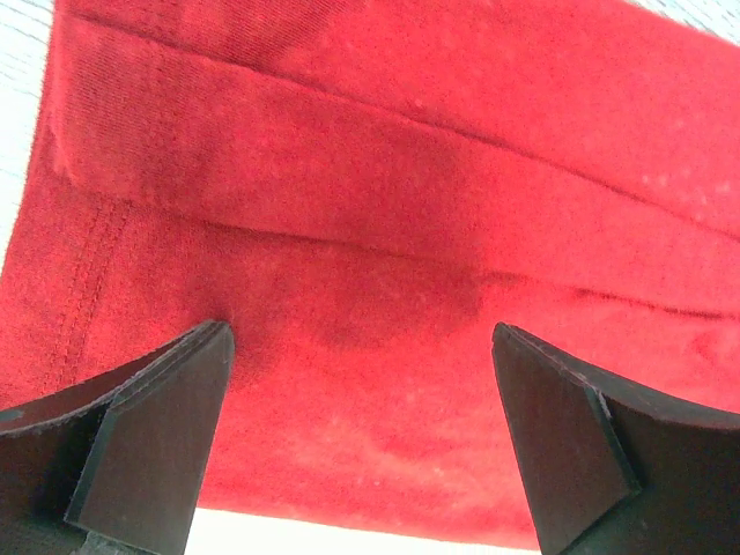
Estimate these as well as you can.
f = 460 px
The spot at (661, 533) — depth? Answer in a sentence.
Answer:
Along the camera's viewing axis, the spot at (661, 533) is 2.7 inches out.
how far behind the spot at (26, 133), depth-wise, is the spot at (650, 47)? Answer in a sentence.
Answer:
Seen from the camera, the spot at (650, 47) lies further off than the spot at (26, 133) by about 0.9 inches.
Find the depth of the spot at (556, 523). Tell me briefly.
Answer:
The depth of the spot at (556, 523) is 4.0 inches.
Give an estimate of the distance between the spot at (650, 47) and the spot at (556, 523). Answer in a sentence.
Answer:
From the spot at (650, 47) to the spot at (556, 523) it is 5.7 inches.
Report the depth value at the spot at (324, 446). Answer in a sentence.
Answer:
In camera coordinates, the spot at (324, 446) has a depth of 6.6 inches.
